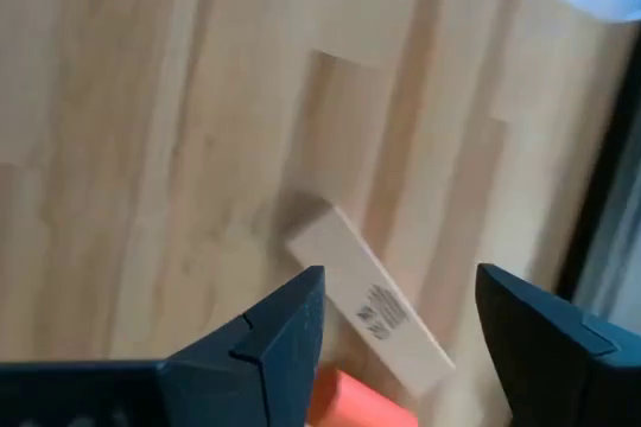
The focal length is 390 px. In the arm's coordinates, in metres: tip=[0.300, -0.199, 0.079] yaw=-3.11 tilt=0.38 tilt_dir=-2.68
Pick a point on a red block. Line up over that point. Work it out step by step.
Red block: at (359, 401)
Spot straight below the gripper: (328, 219)
Error right in the picture ≈ 0.009 m
Error up in the picture ≈ -0.092 m
Picture right, in the arm's axes = (cos(yaw), sin(yaw)) = (cos(-3.11), sin(-3.11)) = (-1.000, -0.032)
Picture up, in the arm's axes = (-sin(yaw), cos(yaw)) = (0.032, -1.000)
Move = error right × picture right + error up × picture up = 0.009 × (-1.000, -0.032) + (-0.092) × (0.032, -1.000) = (-0.012, 0.092) m
New position = tip + move = (0.300, -0.199) + (-0.012, 0.092) = (0.288, -0.107) m
Distance to move = √((-0.012)² + 0.092²) = 0.093 m
Lined up already (within 0.02 m)? 0.093 ≥ 0.02, so no
